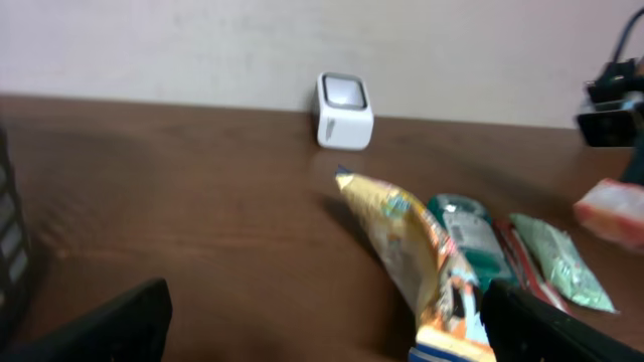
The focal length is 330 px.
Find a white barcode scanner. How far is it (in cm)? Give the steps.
Location: (343, 112)
Edge pixels: (314, 108), (372, 115)
Span in pixels = √((372 - 314)² + (115 - 108)²) = 58 px
Real span ≈ 9.2 cm
Distance = focal length × real span / span in pixels = 330 × 9.2 / 58 = 52.3 cm
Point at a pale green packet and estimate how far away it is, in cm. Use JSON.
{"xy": [569, 275], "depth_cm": 33.6}
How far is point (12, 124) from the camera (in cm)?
42.7
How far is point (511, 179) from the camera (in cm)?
56.1
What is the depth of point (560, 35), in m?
0.70
